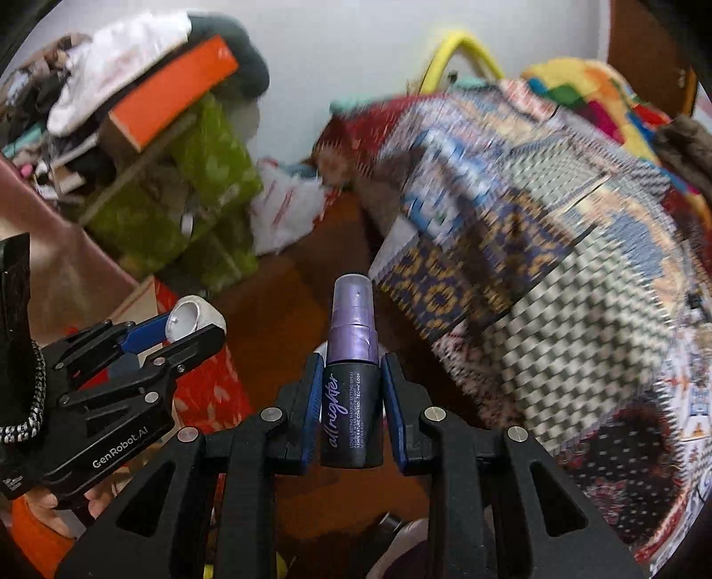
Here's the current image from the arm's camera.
closer: the white plastic bag seen at (285, 212) or the small dark bottle seen at (352, 401)	The small dark bottle
the small dark bottle seen at (352, 401) physical width	2.3 centimetres
line length the small dark bottle seen at (352, 401) to the white plastic bag seen at (285, 212)	85.2 centimetres
